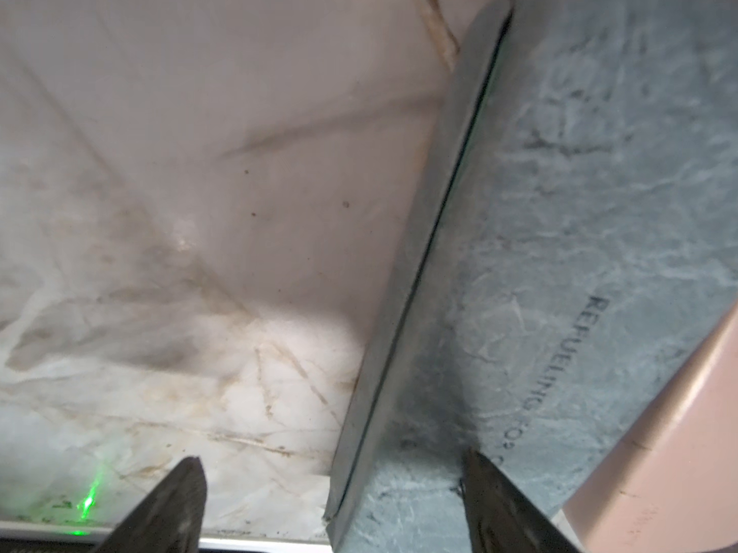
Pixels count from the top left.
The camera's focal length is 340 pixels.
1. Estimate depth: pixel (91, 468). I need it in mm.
119mm
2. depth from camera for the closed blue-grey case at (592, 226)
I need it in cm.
6.9cm
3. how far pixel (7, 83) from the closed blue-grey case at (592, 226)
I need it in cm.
12.3cm
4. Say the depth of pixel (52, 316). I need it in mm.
90mm
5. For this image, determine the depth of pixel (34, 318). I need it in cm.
8.9cm
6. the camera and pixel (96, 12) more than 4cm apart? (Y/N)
Y
